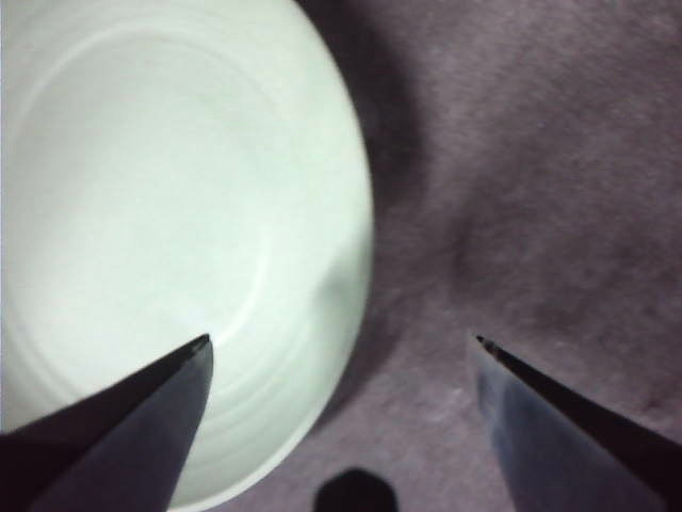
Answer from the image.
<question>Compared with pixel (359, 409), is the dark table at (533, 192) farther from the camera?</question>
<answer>No</answer>
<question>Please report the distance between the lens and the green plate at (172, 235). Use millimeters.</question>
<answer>Approximately 185 millimeters</answer>
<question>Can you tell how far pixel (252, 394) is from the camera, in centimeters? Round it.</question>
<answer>Approximately 17 centimeters</answer>
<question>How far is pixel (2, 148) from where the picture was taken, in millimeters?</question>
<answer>Approximately 197 millimeters</answer>
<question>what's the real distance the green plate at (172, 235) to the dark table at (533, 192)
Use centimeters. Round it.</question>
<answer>Approximately 13 centimeters</answer>
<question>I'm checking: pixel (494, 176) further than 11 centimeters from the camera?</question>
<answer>Yes</answer>
